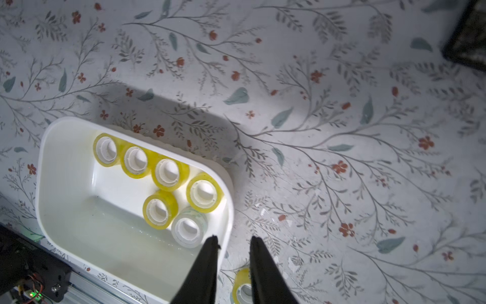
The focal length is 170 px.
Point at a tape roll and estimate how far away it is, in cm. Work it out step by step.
Pixel: (189, 224)
Edges: (173, 220), (204, 234)
Span in pixels = √((204 − 173)² + (234 − 220)²) = 34 px
Real span ≈ 4.7 cm
Depth = focal length × real span / span in pixels = 170 × 4.7 / 34 = 23.5 cm
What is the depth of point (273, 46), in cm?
20.7
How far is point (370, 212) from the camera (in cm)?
20.9
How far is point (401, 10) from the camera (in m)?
0.18
